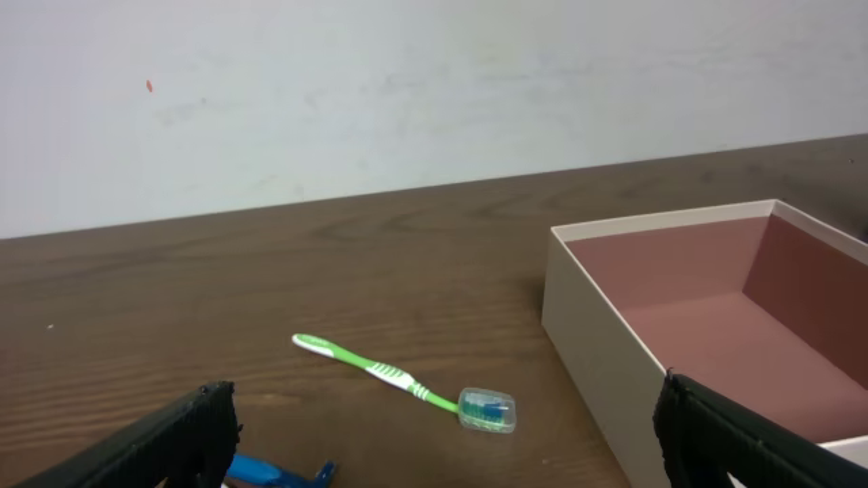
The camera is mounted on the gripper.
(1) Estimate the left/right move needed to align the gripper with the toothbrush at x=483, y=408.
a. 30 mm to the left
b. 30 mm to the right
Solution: b
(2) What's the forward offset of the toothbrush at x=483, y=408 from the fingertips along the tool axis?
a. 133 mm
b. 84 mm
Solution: a
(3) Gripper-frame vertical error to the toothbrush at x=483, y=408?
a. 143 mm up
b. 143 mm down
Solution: b
